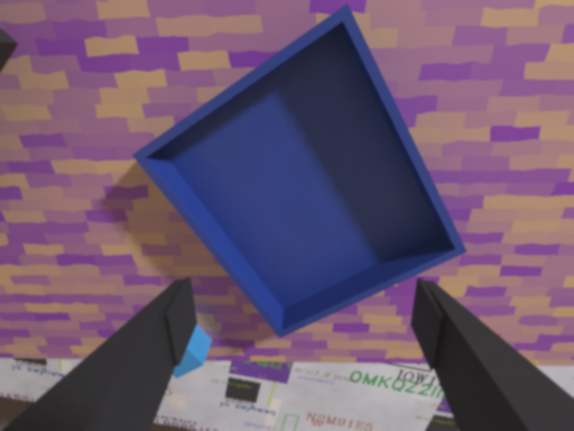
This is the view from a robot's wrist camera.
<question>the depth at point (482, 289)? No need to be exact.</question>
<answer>10 in.</answer>
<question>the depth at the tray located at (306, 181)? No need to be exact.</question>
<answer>8 in.</answer>
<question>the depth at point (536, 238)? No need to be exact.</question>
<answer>9 in.</answer>
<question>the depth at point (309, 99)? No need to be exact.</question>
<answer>8 in.</answer>
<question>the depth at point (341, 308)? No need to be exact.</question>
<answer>9 in.</answer>
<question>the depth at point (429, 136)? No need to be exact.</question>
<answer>8 in.</answer>
